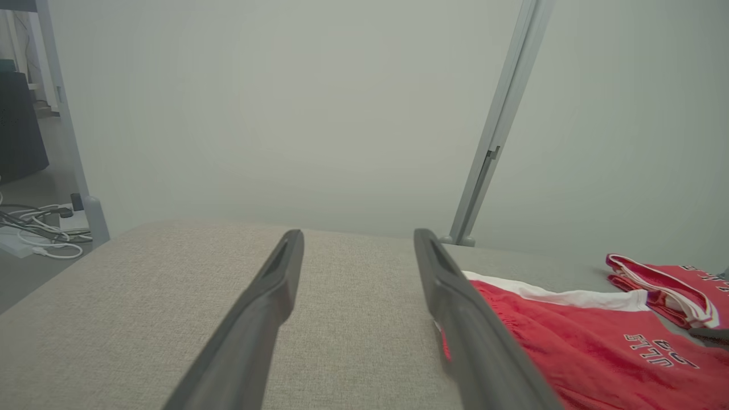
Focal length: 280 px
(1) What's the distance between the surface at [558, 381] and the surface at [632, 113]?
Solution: ~800 millimeters.
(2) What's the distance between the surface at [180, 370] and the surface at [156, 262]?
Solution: ~172 millimeters.
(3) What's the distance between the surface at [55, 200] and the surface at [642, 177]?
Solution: ~2213 millimeters.
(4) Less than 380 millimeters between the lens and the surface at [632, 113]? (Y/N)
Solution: N.
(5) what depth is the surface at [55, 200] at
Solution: ~1180 millimeters.
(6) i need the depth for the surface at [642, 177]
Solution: ~745 millimeters.
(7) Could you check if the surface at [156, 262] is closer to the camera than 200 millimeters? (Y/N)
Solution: N.
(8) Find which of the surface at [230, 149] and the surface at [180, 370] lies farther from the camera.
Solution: The surface at [230, 149].
